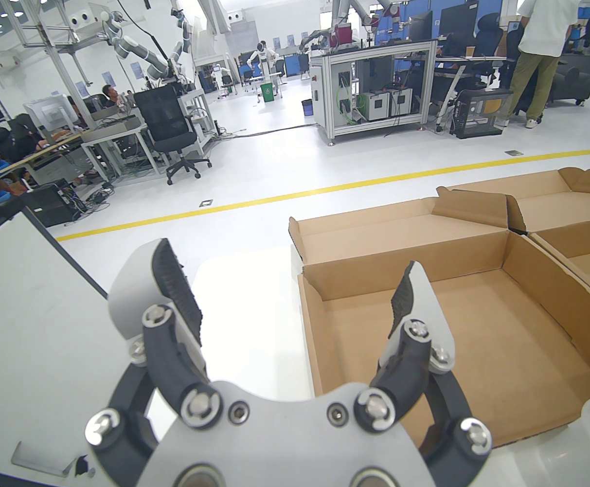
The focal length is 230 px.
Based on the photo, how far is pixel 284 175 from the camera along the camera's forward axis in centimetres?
258.7

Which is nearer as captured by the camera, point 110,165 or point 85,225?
point 85,225

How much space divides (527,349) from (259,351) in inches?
13.21

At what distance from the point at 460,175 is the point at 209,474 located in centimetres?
256.9

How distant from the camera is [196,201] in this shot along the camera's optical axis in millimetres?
2471

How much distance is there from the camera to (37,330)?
14.05 inches

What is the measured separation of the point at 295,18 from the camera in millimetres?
5070

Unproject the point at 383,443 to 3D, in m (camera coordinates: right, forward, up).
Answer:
(0.022, 0.054, -0.049)

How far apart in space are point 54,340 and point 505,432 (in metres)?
0.678

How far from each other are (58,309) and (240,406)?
57.0cm

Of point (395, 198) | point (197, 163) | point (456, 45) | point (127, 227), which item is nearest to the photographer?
point (395, 198)

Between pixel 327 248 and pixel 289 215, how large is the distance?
1.591 meters

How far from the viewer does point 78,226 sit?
2.537m

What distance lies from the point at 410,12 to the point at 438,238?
4.266 metres

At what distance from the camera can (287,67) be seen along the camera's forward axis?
5886 millimetres

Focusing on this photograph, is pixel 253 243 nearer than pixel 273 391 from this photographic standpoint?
No

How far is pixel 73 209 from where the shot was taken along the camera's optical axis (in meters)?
2.728

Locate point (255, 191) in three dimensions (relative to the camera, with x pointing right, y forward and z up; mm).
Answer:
(-413, 2416, 533)

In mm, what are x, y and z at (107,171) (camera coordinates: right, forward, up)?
(-3095, 3646, 1185)

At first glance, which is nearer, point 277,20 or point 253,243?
point 253,243

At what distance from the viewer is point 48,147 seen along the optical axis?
285.2cm

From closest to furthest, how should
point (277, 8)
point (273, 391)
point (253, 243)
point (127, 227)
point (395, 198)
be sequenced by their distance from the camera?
point (273, 391)
point (253, 243)
point (395, 198)
point (127, 227)
point (277, 8)

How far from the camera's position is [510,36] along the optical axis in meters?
2.214
